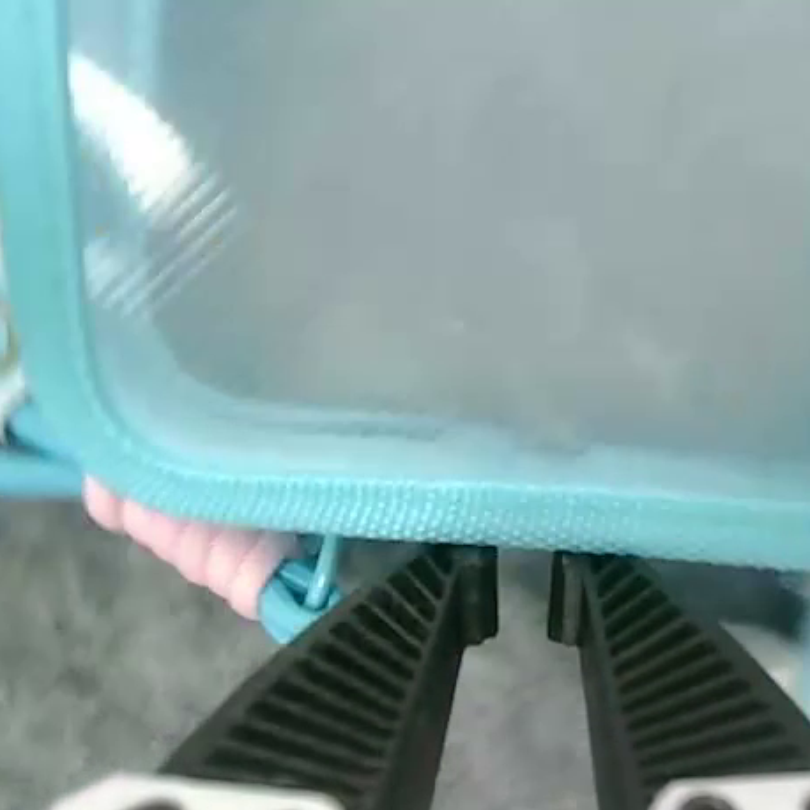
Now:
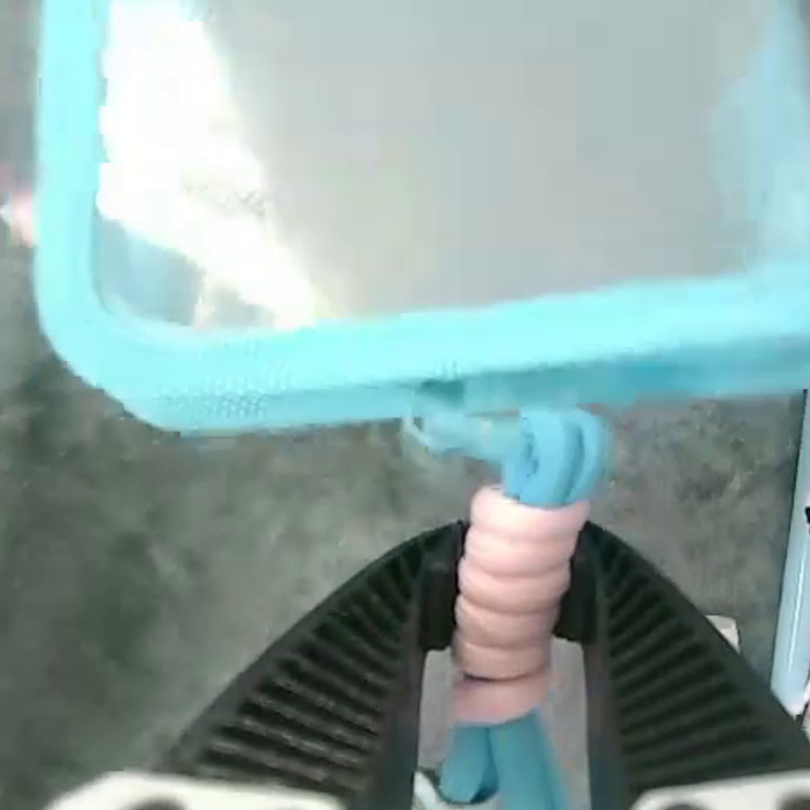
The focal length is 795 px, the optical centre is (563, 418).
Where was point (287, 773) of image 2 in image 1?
on the gripper
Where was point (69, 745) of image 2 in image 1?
out of view
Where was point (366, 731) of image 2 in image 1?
on the gripper
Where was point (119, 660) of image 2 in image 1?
out of view
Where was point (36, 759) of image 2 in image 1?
out of view
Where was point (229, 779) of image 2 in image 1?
on the gripper
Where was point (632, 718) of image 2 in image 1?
on the gripper
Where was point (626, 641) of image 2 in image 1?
on the gripper
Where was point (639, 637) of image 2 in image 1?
on the gripper
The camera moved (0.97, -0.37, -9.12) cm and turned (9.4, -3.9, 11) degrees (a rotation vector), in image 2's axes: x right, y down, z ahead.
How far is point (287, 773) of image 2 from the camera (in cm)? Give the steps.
In image 1: it moves with the camera, so can't triangulate
Depth ≈ 8.1 cm
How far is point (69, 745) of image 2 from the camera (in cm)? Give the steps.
In image 1: out of view, so can't triangulate
Depth ≈ 23.3 cm
